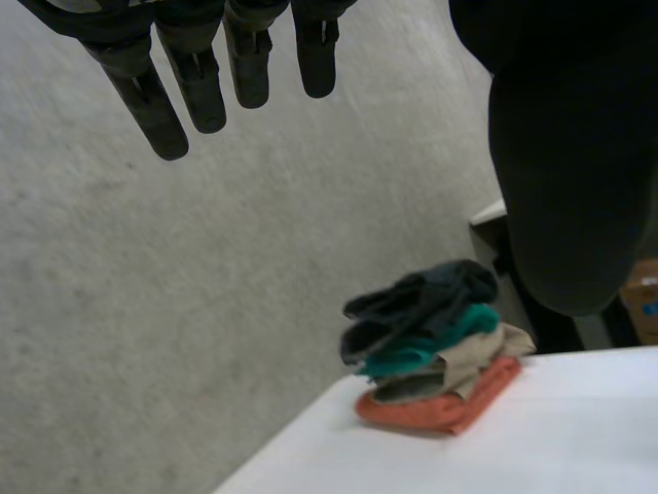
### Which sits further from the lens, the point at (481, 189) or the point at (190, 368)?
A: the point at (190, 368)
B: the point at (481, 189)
B

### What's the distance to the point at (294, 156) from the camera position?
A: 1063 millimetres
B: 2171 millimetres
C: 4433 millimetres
A

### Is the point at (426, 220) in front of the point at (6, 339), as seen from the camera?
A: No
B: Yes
A

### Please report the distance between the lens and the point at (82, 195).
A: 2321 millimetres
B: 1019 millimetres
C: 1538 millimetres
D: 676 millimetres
D

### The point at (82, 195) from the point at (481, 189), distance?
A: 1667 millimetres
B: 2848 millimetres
A

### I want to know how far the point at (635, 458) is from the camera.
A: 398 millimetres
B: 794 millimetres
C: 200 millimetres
A

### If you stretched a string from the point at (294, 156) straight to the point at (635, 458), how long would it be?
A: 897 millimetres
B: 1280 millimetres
A

